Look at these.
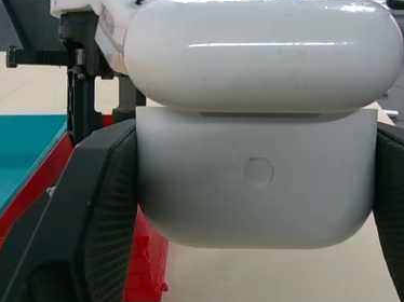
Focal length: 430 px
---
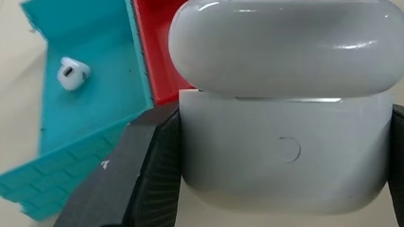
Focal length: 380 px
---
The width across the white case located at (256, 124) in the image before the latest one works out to 27 mm.
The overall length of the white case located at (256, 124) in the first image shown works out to 49 mm.
